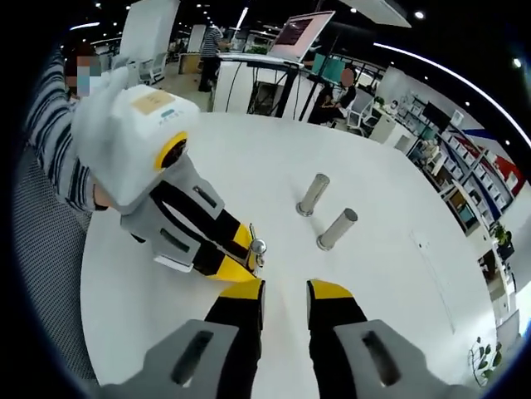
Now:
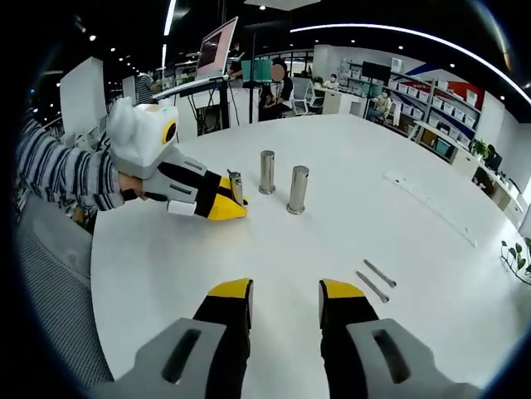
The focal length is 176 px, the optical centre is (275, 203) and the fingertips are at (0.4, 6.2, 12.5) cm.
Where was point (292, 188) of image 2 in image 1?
[332, 225]
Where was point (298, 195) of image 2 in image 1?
[334, 234]
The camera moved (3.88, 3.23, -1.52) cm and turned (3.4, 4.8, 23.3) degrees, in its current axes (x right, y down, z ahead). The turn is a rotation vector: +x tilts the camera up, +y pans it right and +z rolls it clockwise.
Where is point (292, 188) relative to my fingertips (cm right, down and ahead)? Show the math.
In image 1: (332, 225)
Lens distortion: too large to triangulate
Depth by eye ≈ 22.5 cm
Right of the camera = (x - centre x) * depth / focal length = (292 - 275) * 22.5 / 176 = 2.2 cm
Down from the camera = (y - centre y) * depth / focal length = (188 - 203) * 22.5 / 176 = -1.9 cm
From the fingertips = (right, down, depth) - fingertips = (2.2, -1.9, 22.5) - (0.4, 6.2, 12.5) = (1.8, -8.1, 10.0) cm
Is that point where the fingertips would close? no
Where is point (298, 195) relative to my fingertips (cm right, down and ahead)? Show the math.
In image 1: (334, 234)
Lens distortion: too large to triangulate
Depth by eye ≈ 22.3 cm
Right of the camera = (x - centre x) * depth / focal length = (298 - 275) * 22.3 / 176 = 2.9 cm
Down from the camera = (y - centre y) * depth / focal length = (195 - 203) * 22.3 / 176 = -1.0 cm
From the fingertips = (right, down, depth) - fingertips = (2.9, -1.0, 22.3) - (0.4, 6.2, 12.5) = (2.5, -7.2, 9.8) cm
Is that point where the fingertips would close? no
